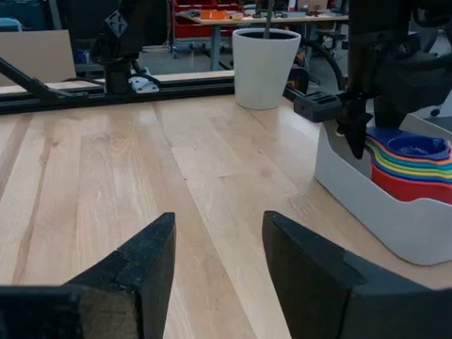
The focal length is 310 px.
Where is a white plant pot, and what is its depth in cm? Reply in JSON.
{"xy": [264, 56], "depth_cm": 55.5}
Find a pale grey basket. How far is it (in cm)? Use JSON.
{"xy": [433, 232], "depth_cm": 27.3}
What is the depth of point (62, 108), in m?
0.617
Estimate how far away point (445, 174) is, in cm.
29.3
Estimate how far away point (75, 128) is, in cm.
54.3
